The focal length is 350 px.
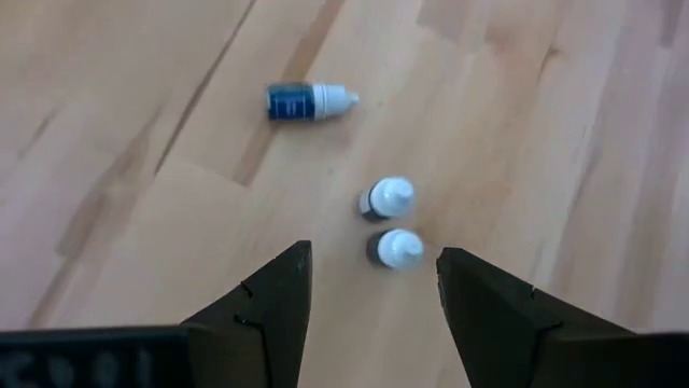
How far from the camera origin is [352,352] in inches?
6.95

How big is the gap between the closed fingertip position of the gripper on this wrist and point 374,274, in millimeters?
78

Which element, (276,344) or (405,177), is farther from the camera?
(405,177)

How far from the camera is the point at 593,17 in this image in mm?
240

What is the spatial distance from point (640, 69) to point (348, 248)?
0.241 meters

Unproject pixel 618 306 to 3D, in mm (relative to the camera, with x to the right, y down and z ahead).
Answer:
(164, 66, 209)

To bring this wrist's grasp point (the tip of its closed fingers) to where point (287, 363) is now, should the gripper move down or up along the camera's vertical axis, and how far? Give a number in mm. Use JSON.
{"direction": "down", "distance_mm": 18}

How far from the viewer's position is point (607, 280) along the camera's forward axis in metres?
0.210

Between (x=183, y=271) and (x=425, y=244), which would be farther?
(x=425, y=244)

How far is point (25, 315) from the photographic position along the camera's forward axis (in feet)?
0.501

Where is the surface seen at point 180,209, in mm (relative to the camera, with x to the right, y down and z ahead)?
(-82, 6, 171)

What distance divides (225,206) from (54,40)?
11.8 centimetres

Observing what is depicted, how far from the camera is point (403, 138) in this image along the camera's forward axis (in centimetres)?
19.9

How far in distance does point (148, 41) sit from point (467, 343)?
0.201 m

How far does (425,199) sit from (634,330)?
0.501ft

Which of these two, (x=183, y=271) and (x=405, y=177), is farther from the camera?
(x=405, y=177)

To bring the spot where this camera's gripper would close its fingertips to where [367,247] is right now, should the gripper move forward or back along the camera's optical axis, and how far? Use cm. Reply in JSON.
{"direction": "forward", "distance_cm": 7.6}

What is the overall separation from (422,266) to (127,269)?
5.79 inches

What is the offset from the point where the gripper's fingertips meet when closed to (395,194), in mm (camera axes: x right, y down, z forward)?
(11, -20, 43)

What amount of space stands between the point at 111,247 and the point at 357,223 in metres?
0.120

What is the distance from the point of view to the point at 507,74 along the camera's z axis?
219 mm

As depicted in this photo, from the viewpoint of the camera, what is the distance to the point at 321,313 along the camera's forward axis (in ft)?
0.579

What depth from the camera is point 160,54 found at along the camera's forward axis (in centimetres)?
18.0

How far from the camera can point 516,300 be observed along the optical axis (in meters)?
0.070

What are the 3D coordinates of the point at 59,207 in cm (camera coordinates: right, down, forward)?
(-13.5, 0.5, 16.1)
